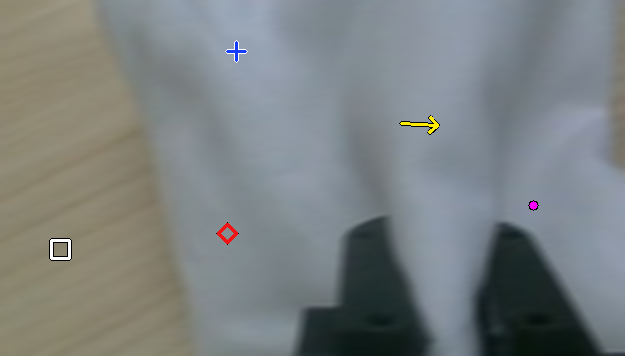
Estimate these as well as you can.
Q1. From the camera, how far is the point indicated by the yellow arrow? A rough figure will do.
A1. approx. 10 cm

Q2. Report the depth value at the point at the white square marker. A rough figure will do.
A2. approx. 19 cm

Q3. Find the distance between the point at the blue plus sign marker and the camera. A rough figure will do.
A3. approx. 15 cm

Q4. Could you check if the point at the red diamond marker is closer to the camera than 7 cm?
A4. no

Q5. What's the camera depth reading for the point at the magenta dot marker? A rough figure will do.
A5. approx. 14 cm

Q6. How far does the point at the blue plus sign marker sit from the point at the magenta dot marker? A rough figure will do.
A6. approx. 7 cm

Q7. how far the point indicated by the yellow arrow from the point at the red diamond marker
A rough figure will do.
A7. approx. 6 cm

